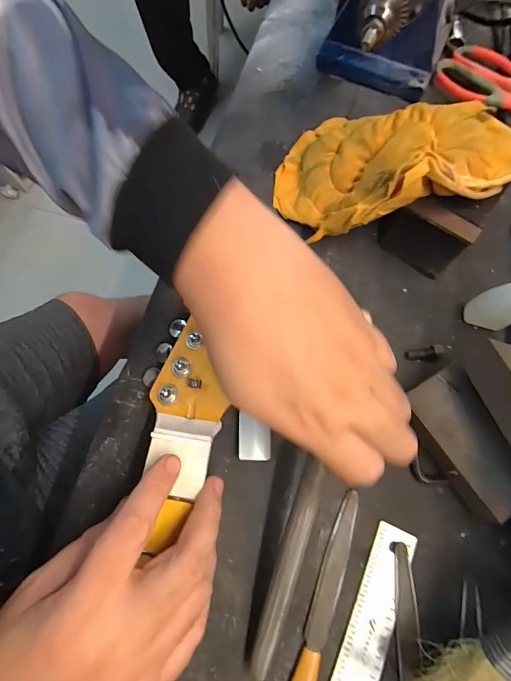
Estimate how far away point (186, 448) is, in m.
0.23
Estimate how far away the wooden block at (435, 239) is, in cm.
30.1
